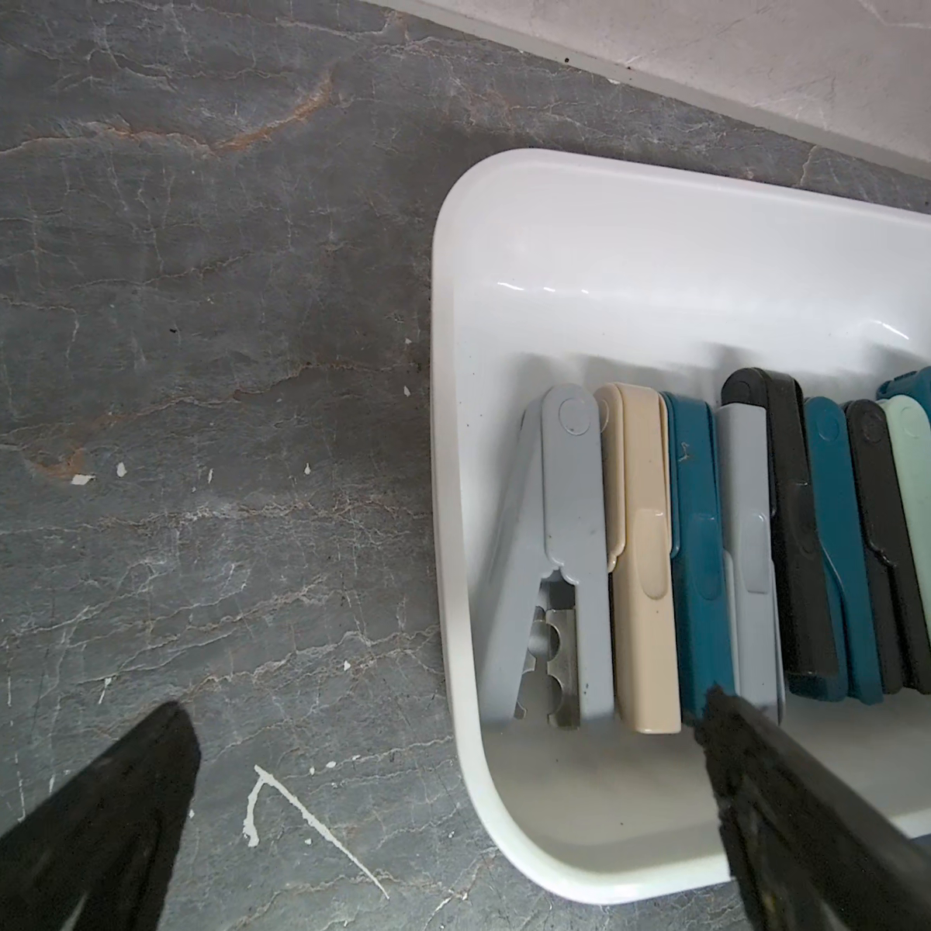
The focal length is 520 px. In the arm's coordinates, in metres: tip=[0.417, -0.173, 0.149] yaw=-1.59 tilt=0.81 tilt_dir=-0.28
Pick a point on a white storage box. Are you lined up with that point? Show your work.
White storage box: pixel (635, 267)
Going straight down, the gripper lands at: (369, 675)
Gap right in the picture ≈ 0.127 m
Gap up in the picture ≈ 0.185 m
Picture right, in the arm's axes = (cos(yaw), sin(yaw)) = (cos(-1.59), sin(-1.59)) = (-0.019, -1.000)
Picture up, in the arm's axes = (-sin(yaw), cos(yaw)) = (1.000, -0.019)
Move = gap right · picture right + gap up · picture up = 0.127 · (-0.019, -1.000) + 0.185 · (1.000, -0.019) = (0.183, -0.131) m
Target = tip + move = (0.417, -0.173) + (0.183, -0.131) = (0.600, -0.304) m
Length of the move = √(0.183² + (-0.131)²) = 0.225 m
Lined up (within 0.02 m)? 0.225 ≥ 0.02, so no
